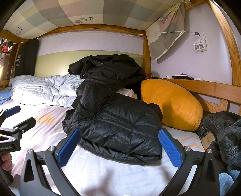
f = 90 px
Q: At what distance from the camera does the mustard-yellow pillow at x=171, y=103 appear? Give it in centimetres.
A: Its depth is about 36.4 centimetres.
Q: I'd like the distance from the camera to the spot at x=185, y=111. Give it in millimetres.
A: The camera is 303 millimetres from the spot at x=185, y=111.
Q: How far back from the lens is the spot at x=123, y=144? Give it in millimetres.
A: The camera is 177 millimetres from the spot at x=123, y=144.
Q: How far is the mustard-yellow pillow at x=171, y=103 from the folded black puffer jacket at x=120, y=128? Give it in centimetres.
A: I'd say 28.5 centimetres.
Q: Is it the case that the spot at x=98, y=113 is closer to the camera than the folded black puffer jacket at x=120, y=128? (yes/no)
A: No
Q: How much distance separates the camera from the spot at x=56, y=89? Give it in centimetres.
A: It's roughly 79.6 centimetres from the lens.
